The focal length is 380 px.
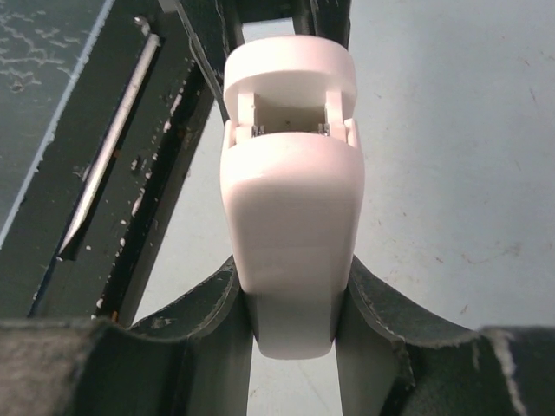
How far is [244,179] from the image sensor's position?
0.068 meters

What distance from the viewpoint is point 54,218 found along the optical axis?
13.80 inches

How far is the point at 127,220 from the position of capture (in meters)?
0.334

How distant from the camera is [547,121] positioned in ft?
0.886

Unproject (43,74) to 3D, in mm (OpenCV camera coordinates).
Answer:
(-242, -139, 400)

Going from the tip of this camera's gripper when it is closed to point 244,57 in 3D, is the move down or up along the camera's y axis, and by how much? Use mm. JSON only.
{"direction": "up", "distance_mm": 46}

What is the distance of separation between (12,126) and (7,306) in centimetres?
17.9

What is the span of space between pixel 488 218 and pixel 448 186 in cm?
3.7

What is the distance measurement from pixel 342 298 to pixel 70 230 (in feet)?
1.041

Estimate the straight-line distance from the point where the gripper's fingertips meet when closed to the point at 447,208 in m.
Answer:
0.173

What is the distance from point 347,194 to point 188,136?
0.302 metres

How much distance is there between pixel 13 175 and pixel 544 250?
1.527ft

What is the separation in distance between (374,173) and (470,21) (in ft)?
0.516

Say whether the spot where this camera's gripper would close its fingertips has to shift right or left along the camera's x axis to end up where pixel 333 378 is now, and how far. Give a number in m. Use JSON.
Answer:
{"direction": "right", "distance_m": 0.033}

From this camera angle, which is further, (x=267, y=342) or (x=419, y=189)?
(x=419, y=189)

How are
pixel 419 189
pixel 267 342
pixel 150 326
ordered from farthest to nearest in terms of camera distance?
pixel 419 189, pixel 267 342, pixel 150 326

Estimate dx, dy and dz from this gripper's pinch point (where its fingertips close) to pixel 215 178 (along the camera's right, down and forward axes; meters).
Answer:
(-0.060, -0.043, 0.178)

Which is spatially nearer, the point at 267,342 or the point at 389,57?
the point at 267,342

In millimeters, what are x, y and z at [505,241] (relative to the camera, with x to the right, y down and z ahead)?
(164, 24, 258)

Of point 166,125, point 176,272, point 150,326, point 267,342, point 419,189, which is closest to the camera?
point 150,326

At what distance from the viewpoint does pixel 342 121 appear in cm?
7.1

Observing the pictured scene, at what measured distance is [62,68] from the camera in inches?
15.57

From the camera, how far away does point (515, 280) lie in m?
0.250

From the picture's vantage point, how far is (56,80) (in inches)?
15.49

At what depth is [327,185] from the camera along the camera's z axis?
68mm

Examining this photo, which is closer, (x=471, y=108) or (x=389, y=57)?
(x=471, y=108)

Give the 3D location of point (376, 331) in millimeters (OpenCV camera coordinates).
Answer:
(18, 22, 67)
